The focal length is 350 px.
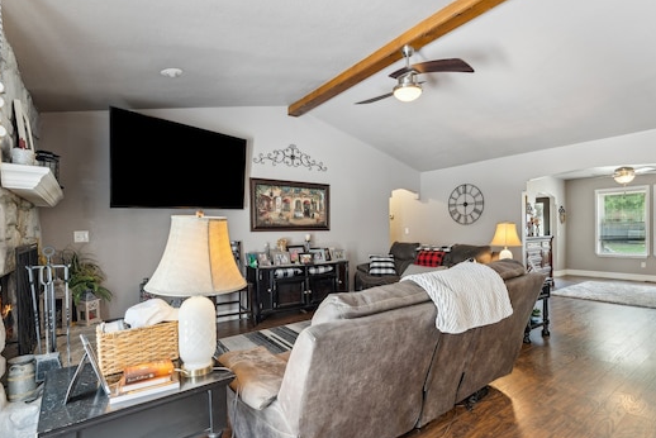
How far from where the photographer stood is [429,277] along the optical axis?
1.87 m

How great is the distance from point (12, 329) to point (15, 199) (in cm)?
89

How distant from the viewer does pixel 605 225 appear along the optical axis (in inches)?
312

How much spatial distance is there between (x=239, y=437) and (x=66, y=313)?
230cm

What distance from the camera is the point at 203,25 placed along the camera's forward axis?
9.07 feet

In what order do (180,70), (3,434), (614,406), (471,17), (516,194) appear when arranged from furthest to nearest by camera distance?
(516,194) → (180,70) → (471,17) → (614,406) → (3,434)

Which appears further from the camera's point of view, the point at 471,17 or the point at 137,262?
the point at 137,262

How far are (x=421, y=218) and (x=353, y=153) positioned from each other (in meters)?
2.25

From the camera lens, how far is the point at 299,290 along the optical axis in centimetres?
501

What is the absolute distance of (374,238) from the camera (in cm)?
655

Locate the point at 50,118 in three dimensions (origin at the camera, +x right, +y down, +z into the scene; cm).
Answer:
(-298, -107, 408)

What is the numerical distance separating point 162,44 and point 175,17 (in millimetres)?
448

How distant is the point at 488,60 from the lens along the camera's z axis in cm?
359

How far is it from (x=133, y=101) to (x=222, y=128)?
1098 mm

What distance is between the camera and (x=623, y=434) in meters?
1.97

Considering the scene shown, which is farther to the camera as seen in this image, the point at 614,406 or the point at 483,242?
the point at 483,242

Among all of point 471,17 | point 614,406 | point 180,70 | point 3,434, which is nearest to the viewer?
point 3,434

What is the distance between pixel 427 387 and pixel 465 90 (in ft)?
11.6

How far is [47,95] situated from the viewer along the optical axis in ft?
11.8

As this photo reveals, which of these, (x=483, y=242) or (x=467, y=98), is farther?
(x=483, y=242)

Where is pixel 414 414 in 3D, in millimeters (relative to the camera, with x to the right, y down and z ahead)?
(502, 1128, 1954)

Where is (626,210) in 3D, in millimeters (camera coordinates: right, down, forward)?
(6774, -180, 7613)

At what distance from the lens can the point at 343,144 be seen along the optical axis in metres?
6.17
